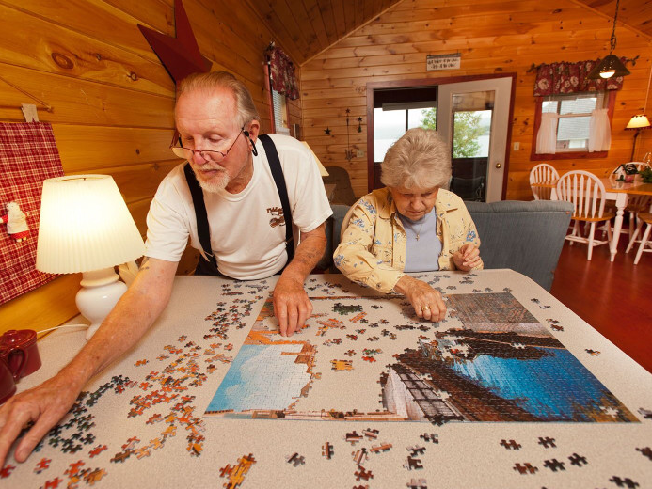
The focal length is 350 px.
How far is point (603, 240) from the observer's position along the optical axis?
492 centimetres

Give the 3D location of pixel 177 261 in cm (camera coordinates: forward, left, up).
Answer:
(129, 55, -6)

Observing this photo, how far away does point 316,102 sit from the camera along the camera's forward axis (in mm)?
5702

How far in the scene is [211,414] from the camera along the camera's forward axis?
0.76 metres

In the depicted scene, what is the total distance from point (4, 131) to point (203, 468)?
1.09 m

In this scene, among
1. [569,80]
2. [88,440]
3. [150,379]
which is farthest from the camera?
[569,80]

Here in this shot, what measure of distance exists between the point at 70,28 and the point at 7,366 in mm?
1145

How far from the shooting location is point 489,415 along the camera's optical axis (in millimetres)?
717

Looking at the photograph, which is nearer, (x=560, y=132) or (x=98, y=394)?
(x=98, y=394)

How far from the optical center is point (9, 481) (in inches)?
24.9

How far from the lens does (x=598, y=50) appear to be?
5121mm

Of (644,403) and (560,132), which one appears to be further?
(560,132)

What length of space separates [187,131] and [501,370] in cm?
120

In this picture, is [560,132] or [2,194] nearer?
[2,194]

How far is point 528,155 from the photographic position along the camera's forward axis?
5561 millimetres

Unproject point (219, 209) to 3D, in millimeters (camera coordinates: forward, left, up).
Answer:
(1422, 433, 143)

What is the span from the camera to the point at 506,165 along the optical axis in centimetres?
552

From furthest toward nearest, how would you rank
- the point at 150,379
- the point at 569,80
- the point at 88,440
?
the point at 569,80, the point at 150,379, the point at 88,440

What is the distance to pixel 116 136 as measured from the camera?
1.47 meters

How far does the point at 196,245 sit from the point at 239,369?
2.48 ft

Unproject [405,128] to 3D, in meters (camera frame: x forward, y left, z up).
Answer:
(8.51, -1.90, 2.81)

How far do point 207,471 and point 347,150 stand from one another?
220 inches

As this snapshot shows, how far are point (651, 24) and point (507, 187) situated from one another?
269 cm
